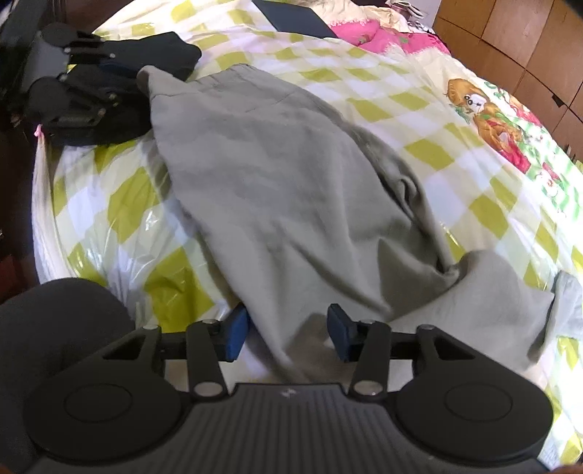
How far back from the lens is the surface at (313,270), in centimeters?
Around 16.3 cm.
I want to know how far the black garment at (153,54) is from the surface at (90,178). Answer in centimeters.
Around 21.8 cm.
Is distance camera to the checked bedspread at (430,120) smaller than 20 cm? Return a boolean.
False
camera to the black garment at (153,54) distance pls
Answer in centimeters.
Around 28.7 cm.
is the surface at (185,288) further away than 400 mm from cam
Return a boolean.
False
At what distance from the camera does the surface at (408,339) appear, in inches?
Around 3.3 in.
